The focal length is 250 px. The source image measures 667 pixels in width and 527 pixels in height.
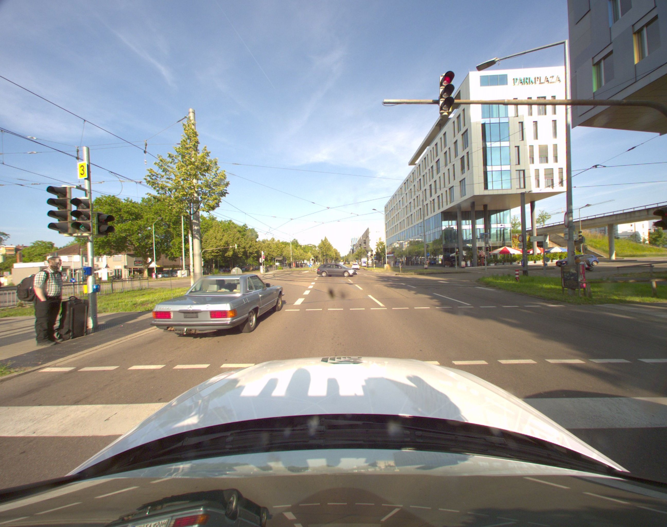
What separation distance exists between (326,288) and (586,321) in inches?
423

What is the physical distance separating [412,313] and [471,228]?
48031 mm

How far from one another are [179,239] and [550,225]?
2922 inches

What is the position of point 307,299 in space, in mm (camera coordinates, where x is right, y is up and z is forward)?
(-1300, -1525, 10410)

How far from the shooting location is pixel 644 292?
949 centimetres

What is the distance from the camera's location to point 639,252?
4209 centimetres

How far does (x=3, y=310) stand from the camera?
10.3 metres

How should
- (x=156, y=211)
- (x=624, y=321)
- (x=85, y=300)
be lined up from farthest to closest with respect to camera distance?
(x=156, y=211)
(x=624, y=321)
(x=85, y=300)

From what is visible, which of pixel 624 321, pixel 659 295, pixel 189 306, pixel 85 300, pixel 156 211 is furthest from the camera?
pixel 156 211

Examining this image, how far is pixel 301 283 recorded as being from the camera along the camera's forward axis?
18.6 meters

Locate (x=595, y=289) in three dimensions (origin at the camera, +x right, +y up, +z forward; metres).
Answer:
(10.55, -1.13, 10.24)

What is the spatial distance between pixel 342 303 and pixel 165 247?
51346 mm

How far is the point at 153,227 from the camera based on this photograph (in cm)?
4389

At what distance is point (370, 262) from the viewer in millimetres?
59600

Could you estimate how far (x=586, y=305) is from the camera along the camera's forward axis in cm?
783

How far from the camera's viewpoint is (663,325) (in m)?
5.58

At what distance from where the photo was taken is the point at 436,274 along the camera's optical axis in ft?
87.1

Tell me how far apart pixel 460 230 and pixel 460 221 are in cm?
142

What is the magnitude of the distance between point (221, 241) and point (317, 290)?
51256 millimetres

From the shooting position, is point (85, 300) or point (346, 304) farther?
point (346, 304)

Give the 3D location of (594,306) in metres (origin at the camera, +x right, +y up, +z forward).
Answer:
(7.76, -1.34, 7.57)

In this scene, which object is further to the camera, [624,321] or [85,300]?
[624,321]

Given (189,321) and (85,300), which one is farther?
(85,300)
